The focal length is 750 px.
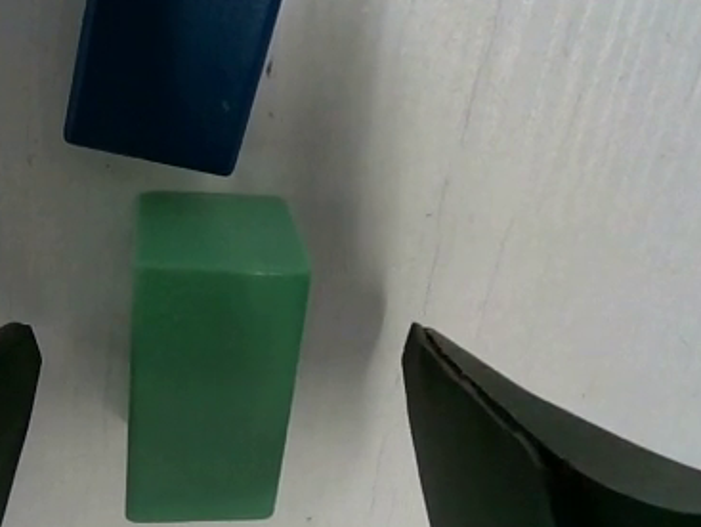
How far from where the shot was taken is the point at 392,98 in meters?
0.144

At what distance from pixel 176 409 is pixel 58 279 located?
0.127ft

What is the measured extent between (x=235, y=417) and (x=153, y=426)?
15 mm

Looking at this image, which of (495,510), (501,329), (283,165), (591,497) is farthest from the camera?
(501,329)

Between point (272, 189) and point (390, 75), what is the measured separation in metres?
0.031

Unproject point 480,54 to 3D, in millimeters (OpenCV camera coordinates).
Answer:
(24, -39, 144)

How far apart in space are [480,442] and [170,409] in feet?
0.184

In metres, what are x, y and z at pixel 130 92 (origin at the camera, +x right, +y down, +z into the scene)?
(-0.035, -0.028, 0.117)

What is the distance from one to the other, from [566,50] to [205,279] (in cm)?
8.2

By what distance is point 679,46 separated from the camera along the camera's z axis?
0.154 m

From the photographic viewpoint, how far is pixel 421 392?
5.43 inches

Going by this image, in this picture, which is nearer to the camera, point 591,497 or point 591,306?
point 591,497

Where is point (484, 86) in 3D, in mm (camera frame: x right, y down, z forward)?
(25, -34, 148)

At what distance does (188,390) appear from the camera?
0.130 metres

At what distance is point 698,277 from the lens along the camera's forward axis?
184mm

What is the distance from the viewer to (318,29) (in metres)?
0.134

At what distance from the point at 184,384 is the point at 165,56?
56 millimetres

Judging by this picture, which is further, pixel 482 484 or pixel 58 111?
pixel 58 111

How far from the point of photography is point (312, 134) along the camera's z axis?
144mm

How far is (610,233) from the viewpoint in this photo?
17.2 cm

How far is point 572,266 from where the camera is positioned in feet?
0.572

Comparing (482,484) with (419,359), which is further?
(419,359)

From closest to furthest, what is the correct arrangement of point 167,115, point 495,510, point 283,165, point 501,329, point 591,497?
point 591,497 → point 495,510 → point 167,115 → point 283,165 → point 501,329
